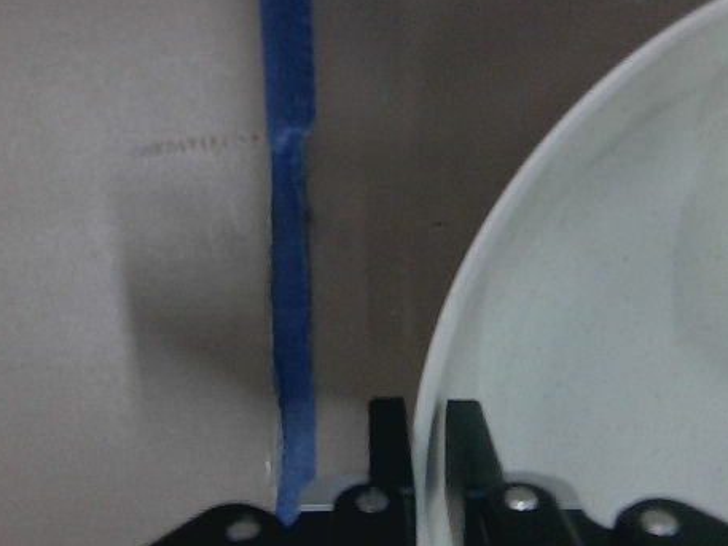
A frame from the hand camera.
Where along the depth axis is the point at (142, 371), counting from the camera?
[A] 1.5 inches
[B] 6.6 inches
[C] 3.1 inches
[B] 6.6 inches
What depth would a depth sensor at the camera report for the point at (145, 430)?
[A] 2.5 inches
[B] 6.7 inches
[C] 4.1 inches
[B] 6.7 inches
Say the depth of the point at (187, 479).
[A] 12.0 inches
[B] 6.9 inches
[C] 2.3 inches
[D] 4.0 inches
[B] 6.9 inches
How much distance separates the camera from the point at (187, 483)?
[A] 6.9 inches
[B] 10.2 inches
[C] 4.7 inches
[A] 6.9 inches
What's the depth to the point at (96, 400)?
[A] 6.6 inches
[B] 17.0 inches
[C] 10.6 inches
[A] 6.6 inches
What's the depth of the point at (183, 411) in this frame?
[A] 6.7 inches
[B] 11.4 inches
[A] 6.7 inches
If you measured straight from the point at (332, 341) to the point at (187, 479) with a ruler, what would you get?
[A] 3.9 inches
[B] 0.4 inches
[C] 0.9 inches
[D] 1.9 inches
[D] 1.9 inches
